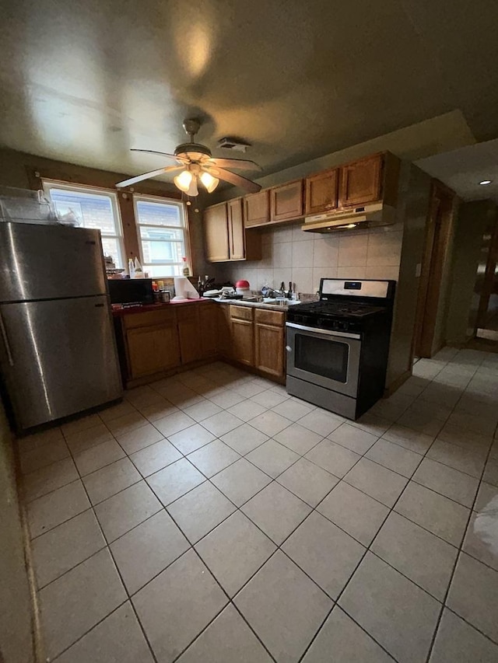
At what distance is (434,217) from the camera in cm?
327

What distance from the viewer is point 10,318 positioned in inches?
80.4

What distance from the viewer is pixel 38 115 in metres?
2.06

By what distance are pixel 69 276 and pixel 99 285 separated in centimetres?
24

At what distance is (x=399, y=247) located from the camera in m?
2.42

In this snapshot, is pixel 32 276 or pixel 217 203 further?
pixel 217 203

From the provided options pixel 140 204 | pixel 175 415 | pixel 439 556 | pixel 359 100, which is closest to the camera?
pixel 439 556

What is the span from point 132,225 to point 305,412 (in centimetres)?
319

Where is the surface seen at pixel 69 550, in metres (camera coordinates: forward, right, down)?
(1.31, -0.88, 1.08)

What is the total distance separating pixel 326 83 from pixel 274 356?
2282 mm

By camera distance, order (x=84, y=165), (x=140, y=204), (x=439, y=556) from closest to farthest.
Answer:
(x=439, y=556) < (x=84, y=165) < (x=140, y=204)

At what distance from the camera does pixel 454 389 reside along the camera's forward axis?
9.41 ft

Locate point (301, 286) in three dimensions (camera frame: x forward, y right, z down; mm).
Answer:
(3309, 653, -561)

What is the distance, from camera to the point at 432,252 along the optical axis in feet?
11.7

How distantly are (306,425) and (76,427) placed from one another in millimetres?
2013

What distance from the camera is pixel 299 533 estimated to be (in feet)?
4.51

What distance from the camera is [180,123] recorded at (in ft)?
7.29

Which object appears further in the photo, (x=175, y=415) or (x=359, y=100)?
(x=175, y=415)

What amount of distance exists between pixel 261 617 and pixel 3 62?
3.06 metres

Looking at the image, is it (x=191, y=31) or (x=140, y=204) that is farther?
(x=140, y=204)

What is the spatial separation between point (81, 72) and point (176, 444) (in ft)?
8.37

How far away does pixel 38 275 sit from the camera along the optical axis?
2.10m

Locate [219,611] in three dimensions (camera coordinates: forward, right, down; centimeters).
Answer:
(107, -12, 112)
